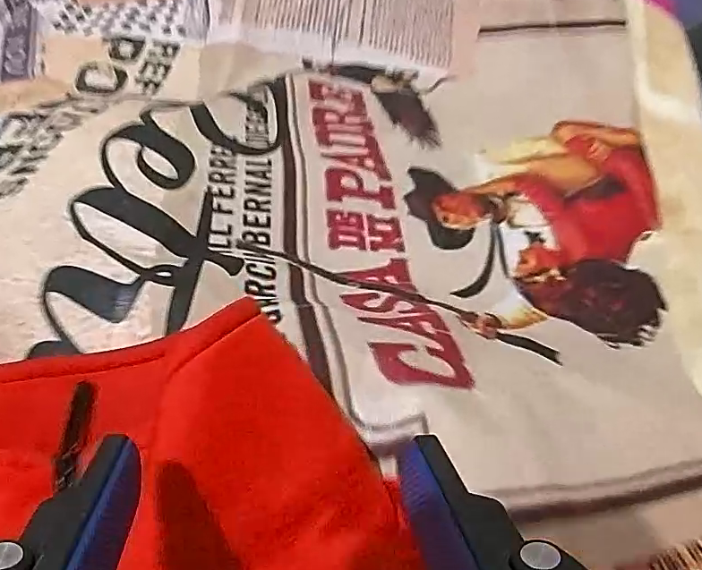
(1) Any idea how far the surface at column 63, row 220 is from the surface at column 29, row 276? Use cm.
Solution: 3.1 cm
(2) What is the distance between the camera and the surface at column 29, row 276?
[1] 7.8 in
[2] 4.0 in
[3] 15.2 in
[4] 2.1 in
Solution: 1
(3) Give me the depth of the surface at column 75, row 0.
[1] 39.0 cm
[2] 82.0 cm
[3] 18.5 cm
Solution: 1
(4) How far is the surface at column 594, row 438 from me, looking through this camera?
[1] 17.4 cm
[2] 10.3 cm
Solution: 1
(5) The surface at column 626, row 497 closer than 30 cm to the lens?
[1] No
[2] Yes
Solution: 2
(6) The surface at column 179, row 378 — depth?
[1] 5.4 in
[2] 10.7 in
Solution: 1
